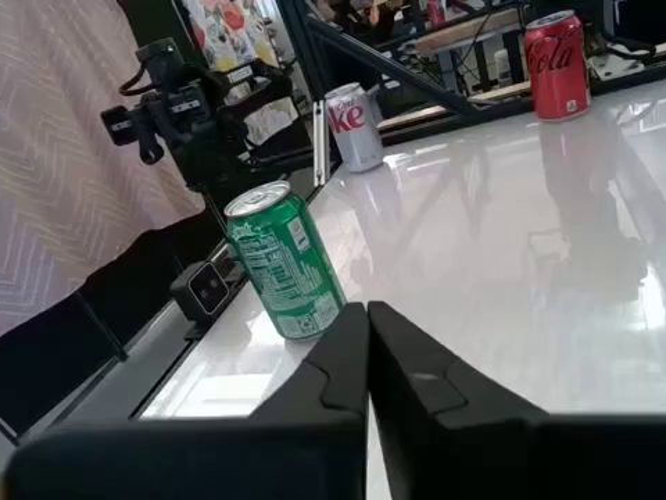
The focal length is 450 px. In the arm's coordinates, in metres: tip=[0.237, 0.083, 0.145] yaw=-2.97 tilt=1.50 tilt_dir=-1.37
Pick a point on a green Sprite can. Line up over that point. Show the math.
Green Sprite can: pixel (274, 234)
Where the gripper would land: below the picture
Offset right in the picture ≈ -0.068 m
Offset up in the picture ≈ 0.210 m
Picture right, in the arm's axes = (cos(yaw), sin(yaw)) = (cos(-2.97), sin(-2.97)) = (-0.985, -0.171)
Picture up, in the arm's axes = (-sin(yaw), cos(yaw)) = (0.171, -0.985)
Move = offset right * picture right + offset up * picture up = -0.068 * (-0.985, -0.171) + 0.210 * (0.171, -0.985) = (0.103, -0.195) m
Goal = tip + move = (0.237, 0.083) + (0.103, -0.195) = (0.340, -0.112) m
Distance to move = sqrt(0.103^2 + (-0.195)^2) = 0.221 m
Lined up to begin with (within 0.02 m)? 0.221 >= 0.02, so no
